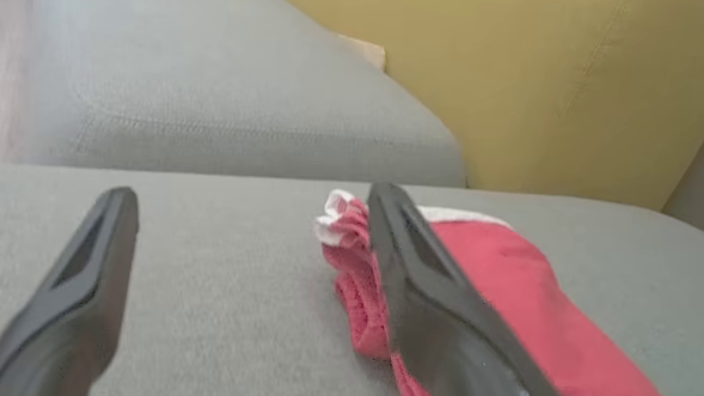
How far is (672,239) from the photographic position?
647 mm

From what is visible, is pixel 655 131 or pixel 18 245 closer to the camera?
pixel 18 245

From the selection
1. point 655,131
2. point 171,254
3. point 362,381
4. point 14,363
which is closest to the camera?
point 14,363

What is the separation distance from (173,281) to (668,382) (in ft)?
0.993

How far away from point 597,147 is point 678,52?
0.500 ft

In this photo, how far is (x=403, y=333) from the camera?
0.088 meters

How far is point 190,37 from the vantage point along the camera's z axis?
0.782 m

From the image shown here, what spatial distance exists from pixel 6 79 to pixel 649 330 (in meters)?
1.409

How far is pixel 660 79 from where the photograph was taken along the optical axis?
81.1 cm

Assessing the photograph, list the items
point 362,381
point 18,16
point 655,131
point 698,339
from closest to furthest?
point 362,381
point 698,339
point 655,131
point 18,16

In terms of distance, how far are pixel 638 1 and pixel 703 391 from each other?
51.4 centimetres

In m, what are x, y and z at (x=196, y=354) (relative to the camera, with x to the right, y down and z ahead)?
(-0.074, 0.075, 0.276)

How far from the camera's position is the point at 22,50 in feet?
4.889

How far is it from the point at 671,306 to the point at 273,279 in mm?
316

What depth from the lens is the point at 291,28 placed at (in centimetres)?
102.2

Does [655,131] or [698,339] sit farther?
[655,131]

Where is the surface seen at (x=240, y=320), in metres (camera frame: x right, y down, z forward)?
(-0.058, 0.064, 0.306)

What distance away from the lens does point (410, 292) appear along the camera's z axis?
8.4 centimetres

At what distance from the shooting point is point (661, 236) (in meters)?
0.650

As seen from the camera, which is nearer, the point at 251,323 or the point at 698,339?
the point at 251,323

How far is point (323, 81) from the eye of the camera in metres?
0.800

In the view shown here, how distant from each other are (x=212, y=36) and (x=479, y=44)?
0.399 meters

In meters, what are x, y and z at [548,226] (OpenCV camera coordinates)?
(0.172, 0.024, 0.562)
